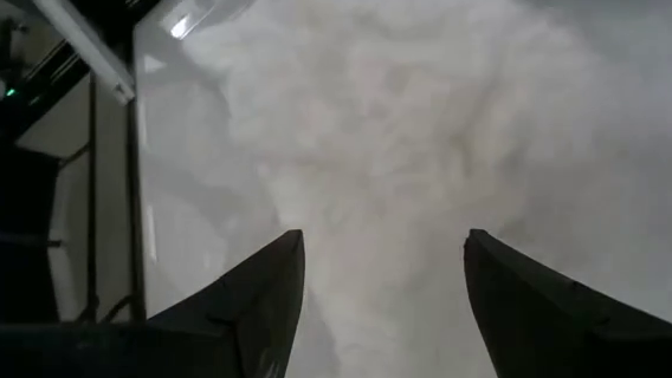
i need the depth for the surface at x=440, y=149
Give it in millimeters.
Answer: 215 mm
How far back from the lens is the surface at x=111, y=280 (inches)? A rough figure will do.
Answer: 14 in
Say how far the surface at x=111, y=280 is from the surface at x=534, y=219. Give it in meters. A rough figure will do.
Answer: 0.37 m
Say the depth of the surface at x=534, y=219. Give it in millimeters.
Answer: 181 mm
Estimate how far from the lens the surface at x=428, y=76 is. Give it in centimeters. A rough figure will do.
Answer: 23 cm
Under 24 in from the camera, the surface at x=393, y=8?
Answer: yes
